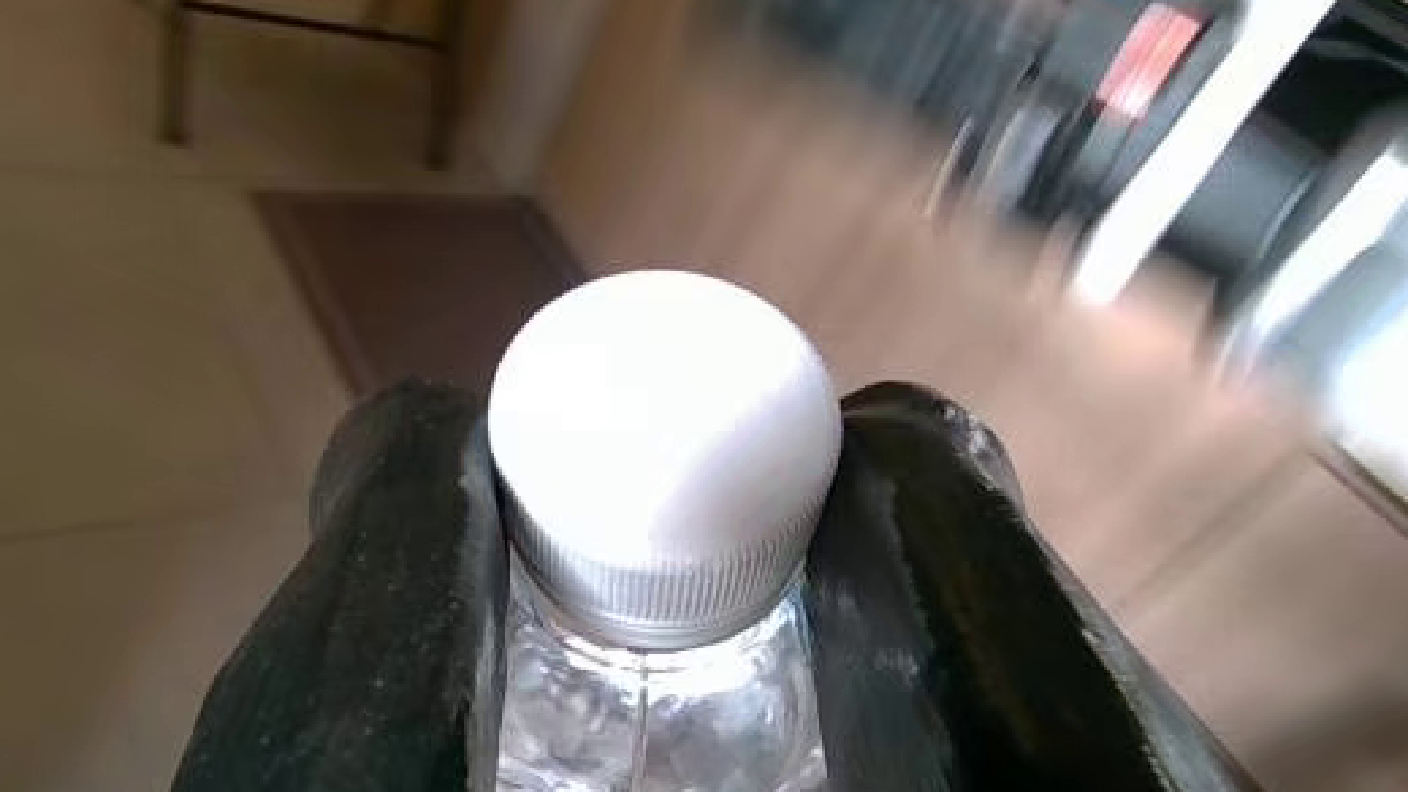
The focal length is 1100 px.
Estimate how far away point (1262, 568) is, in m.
0.931
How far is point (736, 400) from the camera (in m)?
0.085
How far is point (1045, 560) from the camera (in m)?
0.069
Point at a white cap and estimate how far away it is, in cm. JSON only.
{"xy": [660, 402], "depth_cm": 8.5}
